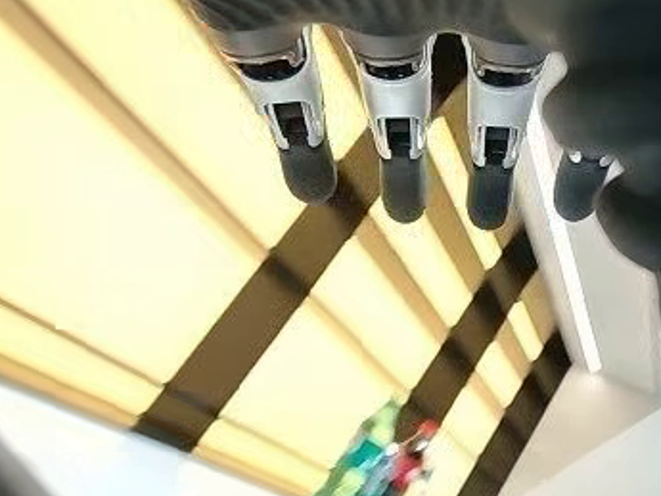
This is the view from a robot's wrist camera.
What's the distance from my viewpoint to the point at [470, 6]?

Approximately 85 mm.

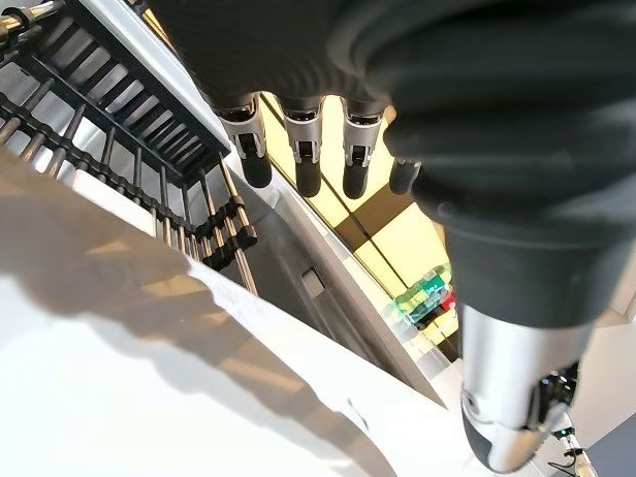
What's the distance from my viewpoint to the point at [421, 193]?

Approximately 79 mm.

